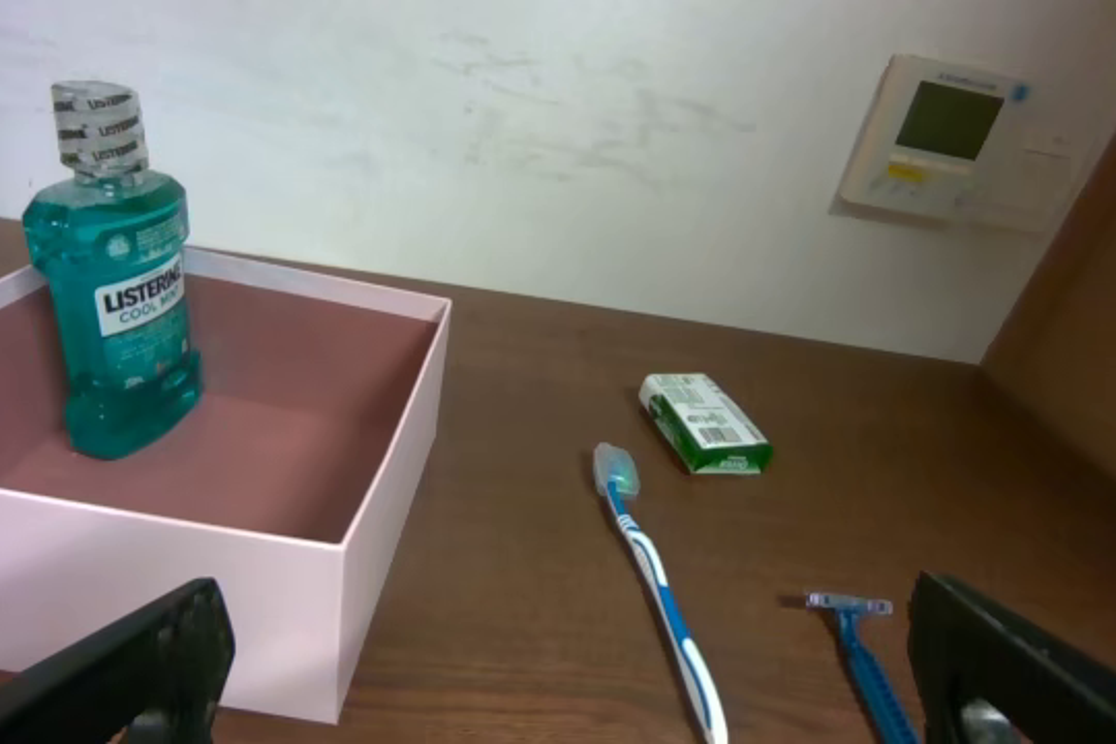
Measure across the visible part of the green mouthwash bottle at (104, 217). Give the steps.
True size ≈ 17.3 cm
Edge pixels: (93, 82), (125, 453)
Size in pixels = √((125 - 93)² + (453 - 82)²) = 372 px
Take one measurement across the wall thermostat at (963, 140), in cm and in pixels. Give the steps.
True size ≈ 12.7 cm
Edge pixels: (947, 218), (978, 70)
Size in pixels = √((978 - 947)² + (218 - 70)²) = 151 px
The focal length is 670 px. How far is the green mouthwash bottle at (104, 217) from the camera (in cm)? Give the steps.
Depth = focal length · true size / size in pixels = 670 · 17.3 / 372 = 31.2 cm
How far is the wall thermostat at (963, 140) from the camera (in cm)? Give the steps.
Depth = focal length · true size / size in pixels = 670 · 12.7 / 151 = 56.4 cm
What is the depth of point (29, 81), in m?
0.512
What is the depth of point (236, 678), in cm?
23.7
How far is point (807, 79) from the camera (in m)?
0.555
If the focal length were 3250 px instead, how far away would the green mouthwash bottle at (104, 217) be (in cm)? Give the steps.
Depth = focal length · true size / size in pixels = 3250 · 17.3 / 372 = 151.1 cm
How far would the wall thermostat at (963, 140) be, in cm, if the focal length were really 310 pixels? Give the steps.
Depth = focal length · true size / size in pixels = 310 · 12.7 / 151 = 26.1 cm
